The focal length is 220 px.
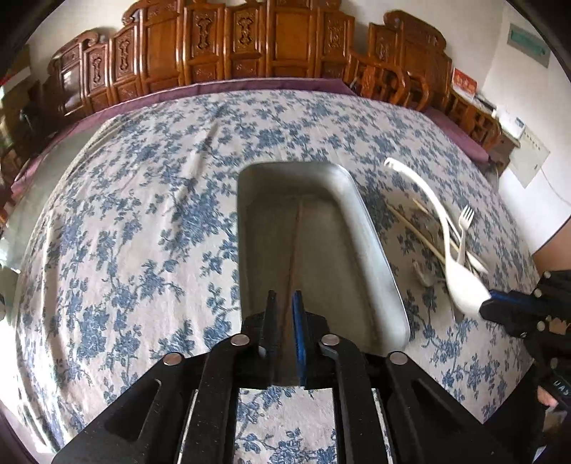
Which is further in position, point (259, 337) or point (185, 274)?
point (185, 274)

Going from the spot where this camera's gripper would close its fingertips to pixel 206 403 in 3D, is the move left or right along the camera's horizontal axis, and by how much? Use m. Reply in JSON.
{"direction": "left", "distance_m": 0.023}

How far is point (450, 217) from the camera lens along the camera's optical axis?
289 mm

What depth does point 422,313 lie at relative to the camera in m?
0.20

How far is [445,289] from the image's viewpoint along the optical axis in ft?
0.71

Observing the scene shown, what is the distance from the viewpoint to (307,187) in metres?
0.26

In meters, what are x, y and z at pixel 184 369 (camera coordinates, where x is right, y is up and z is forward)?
(-0.037, -0.046, 0.064)

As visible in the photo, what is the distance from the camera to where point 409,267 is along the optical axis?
232 mm

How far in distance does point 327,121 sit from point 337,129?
0.119ft

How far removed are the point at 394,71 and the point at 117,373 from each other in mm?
1075

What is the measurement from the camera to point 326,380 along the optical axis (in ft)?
0.22

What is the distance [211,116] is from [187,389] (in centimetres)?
47.5

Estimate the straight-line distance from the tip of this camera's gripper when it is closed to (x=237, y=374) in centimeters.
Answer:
6.7

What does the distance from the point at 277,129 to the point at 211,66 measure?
3.074 ft

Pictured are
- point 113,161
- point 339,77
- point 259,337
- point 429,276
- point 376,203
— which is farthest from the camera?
point 339,77

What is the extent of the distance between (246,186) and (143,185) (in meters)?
0.18

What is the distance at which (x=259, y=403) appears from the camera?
0.486 feet

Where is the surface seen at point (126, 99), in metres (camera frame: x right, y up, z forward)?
(-0.931, 0.841, 0.816)

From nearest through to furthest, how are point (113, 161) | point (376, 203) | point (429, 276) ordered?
point (429, 276) < point (376, 203) < point (113, 161)

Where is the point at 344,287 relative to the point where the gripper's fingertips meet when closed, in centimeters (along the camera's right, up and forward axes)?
(6.1, -1.0, 8.3)

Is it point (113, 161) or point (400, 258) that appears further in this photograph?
point (113, 161)

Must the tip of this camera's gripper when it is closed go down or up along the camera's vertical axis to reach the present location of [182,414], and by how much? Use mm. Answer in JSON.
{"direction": "down", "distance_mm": 20}

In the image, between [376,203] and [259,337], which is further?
[376,203]

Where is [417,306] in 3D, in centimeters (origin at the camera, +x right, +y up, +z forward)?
(14.6, -7.0, 20.5)

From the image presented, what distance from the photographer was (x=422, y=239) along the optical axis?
248 mm

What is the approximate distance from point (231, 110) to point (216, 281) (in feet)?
1.30

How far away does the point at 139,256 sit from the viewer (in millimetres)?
211
